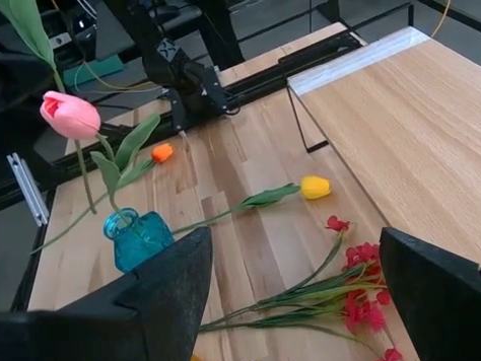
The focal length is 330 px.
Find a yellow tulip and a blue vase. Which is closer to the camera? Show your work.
Yellow tulip: pixel (315, 186), depth ≈ 49.1 cm
Blue vase: pixel (140, 236), depth ≈ 42.1 cm
Depths: 42.1 < 49.1
Closer: blue vase
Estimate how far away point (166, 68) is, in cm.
61.1
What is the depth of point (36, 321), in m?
0.04
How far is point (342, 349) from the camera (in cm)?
36.3
